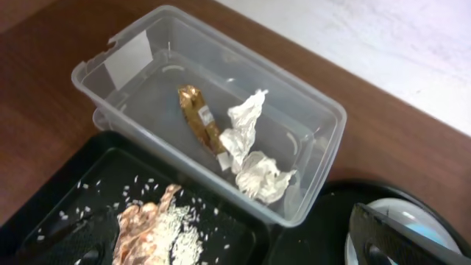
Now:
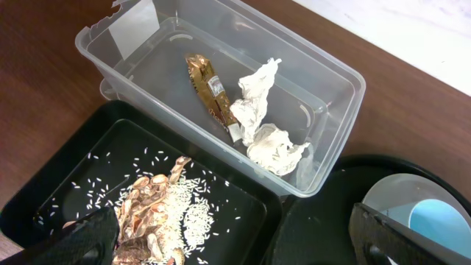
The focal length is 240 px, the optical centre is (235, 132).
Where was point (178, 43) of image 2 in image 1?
[170, 73]
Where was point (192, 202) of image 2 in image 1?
[181, 231]
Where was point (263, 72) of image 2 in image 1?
[251, 102]
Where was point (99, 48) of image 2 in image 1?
[94, 81]
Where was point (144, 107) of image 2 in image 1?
[136, 137]
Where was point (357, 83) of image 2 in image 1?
[338, 113]
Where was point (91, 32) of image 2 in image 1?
[87, 66]
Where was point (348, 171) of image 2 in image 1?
[337, 194]
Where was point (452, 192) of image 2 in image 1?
[434, 217]
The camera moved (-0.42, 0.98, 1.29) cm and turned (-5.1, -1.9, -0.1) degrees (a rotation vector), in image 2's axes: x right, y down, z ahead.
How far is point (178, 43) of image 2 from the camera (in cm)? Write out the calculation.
In image 1: (170, 73)
Lens distortion: small
Corrected for the turn = (170, 73) rotated by (5.1, 1.9, 0.1) degrees = (177, 50)
Parallax in y = 50 - 43 = 7 px, too small to triangulate
Estimated depth ~ 40.9 cm
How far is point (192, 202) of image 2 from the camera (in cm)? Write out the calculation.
In image 1: (181, 231)
Lens distortion: small
Corrected for the turn = (181, 231) rotated by (5.1, 1.9, 0.1) degrees = (191, 206)
Parallax in y = 206 - 202 = 4 px, too small to triangulate
Estimated depth ~ 31.7 cm
